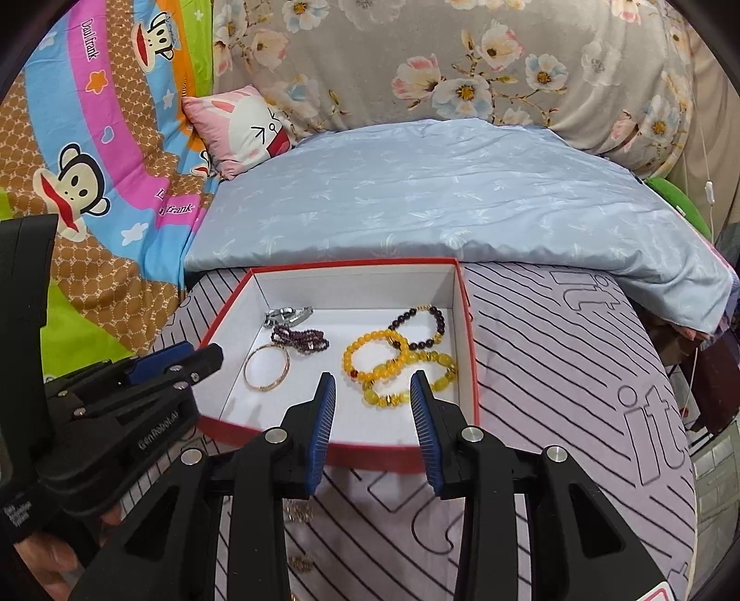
1. Is the spot at pixel column 161, row 307 in excess of 20 centimetres from the lens? Yes or no?
Yes.
2. What is the direct line distance between the spot at pixel column 161, row 307 and the spot at pixel column 219, row 343? Roughly is fine.
The distance from the spot at pixel column 161, row 307 to the spot at pixel column 219, row 343 is 26 centimetres.
3. In the actual world, the spot at pixel column 413, row 263 is how far from the spot at pixel column 532, row 146? Roughly is fine.
From the spot at pixel column 413, row 263 to the spot at pixel column 532, row 146 it is 80 centimetres.
4. Estimate how far from the lens the spot at pixel column 527, row 381 is. Roughly is fine.
From the viewpoint of this photo, the spot at pixel column 527, row 381 is 23 centimetres away.
5. The spot at pixel column 527, row 381 from the spot at pixel column 430, row 151, distance? Roughly is fine.
Measured point to point, the spot at pixel column 527, row 381 and the spot at pixel column 430, row 151 are 67 centimetres apart.
6. camera distance: the spot at pixel column 430, row 151 less than the spot at pixel column 219, row 343? Yes or no?
No.
